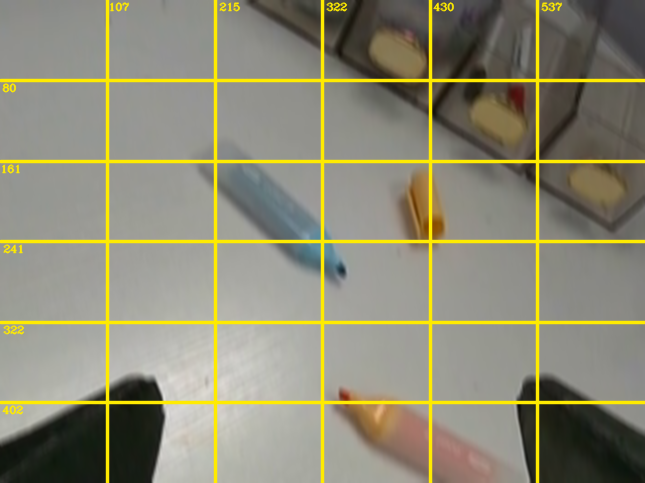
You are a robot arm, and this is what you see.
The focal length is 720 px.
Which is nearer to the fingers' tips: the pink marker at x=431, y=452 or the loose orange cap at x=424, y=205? I'd say the pink marker.
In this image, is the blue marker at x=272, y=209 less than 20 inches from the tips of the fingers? yes
